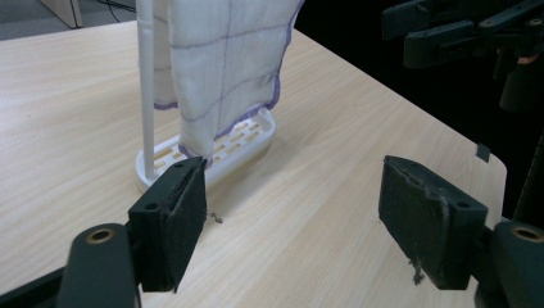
Between the spot at pixel <390, 285> and the spot at pixel <232, 40>, the one that comes first in depth is the spot at pixel <232, 40>.
Between the spot at pixel <431, 63> and the spot at pixel <367, 247>, the one that comes first in depth is the spot at pixel <431, 63>.
Measured in 3D, the distance from the spot at pixel <440, 51> to the spot at pixel <367, 247> is 0.19 m.
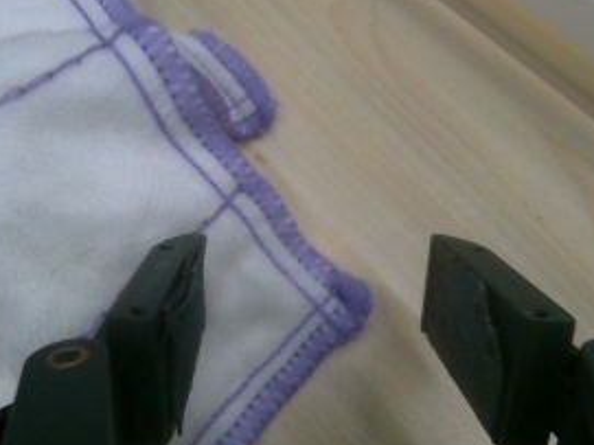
Between the spot at pixel <334, 77> and the spot at pixel <20, 165>, the one that comes first in depth is the spot at pixel <20, 165>.
Between the spot at pixel <415, 307> and the spot at pixel <255, 42>, the one that comes first in depth is the spot at pixel <415, 307>.
Measured in 3D, the distance from the spot at pixel <255, 42> to the spot at pixel <20, 165> is 0.08 m.
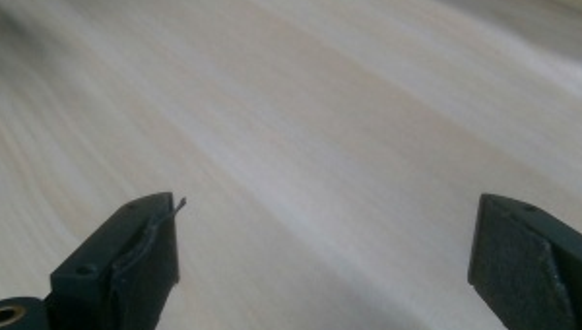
Between the spot at pixel <142, 264> and the spot at pixel <216, 171>, the one that comes first in depth is the spot at pixel <142, 264>.
Measured in 3D, the distance from the spot at pixel <142, 264> to the spot at pixel <546, 136> is 0.16 m.
